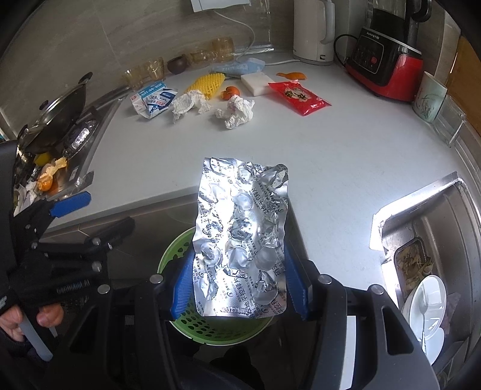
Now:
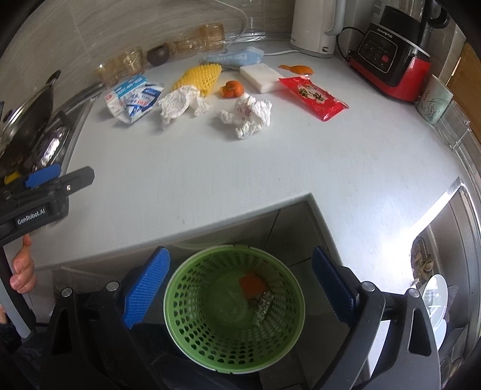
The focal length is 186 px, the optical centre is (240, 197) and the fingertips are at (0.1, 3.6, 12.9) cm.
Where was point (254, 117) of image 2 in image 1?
[237, 112]
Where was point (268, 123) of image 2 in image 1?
[250, 116]
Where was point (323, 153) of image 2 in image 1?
[295, 141]
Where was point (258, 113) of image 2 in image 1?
[240, 108]
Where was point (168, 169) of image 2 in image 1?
[173, 150]
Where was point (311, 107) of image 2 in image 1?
[294, 105]
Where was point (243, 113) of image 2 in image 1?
[232, 109]
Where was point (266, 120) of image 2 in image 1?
[248, 114]
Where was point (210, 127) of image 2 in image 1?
[209, 121]
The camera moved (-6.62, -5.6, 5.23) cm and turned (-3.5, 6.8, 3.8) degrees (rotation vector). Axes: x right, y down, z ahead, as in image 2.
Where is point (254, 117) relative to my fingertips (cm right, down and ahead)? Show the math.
In image 1: (237, 112)
Lens distortion: small
Corrected for the turn = (237, 112) rotated by (3.5, -6.8, -3.8) degrees = (208, 98)
Disparity in x = 208 − 254 = -46 px
Pixels from centre = 208 − 240 = -32 px
Depth = (focal length × move right − pixels from centre × move ahead) ÷ disparity = (186 × (-6.62) − (-32) × 5.23) ÷ (-46) = (-1231.32 − (-167.36)) ÷ (-46) = -1063.96 ÷ (-46) = 23.1 cm
Right of the camera ≈ 1.9 cm
Down from the camera ≈ -10.6 cm
Offset = (right, down, depth) − fingertips = (1.9, -10.6, 23.1) − (0.1, 3.6, 12.9) = (1.8, -14.2, 10.2) cm
If I closed now, would that point be between the fingertips? no
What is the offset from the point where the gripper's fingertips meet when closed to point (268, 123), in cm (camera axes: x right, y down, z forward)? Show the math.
In image 1: (250, 116)
Lens distortion: small
Corrected for the turn = (250, 116) rotated by (3.5, -6.8, -3.8) degrees = (222, 102)
Disparity in x = 222 − 268 = -46 px
Pixels from centre = 222 − 240 = -18 px
Depth = (focal length × move right − pixels from centre × move ahead) ÷ disparity = (186 × (-6.62) − (-18) × 5.23) ÷ (-46) = (-1231.32 − (-94.14)) ÷ (-46) = -1137.18 ÷ (-46) = 24.7 cm
Right of the camera ≈ 4.0 cm
Down from the camera ≈ -10.7 cm
Offset = (right, down, depth) − fingertips = (4.0, -10.7, 24.7) − (0.1, 3.6, 12.9) = (3.9, -14.3, 11.8) cm
If I closed now, would that point be between the fingertips? no
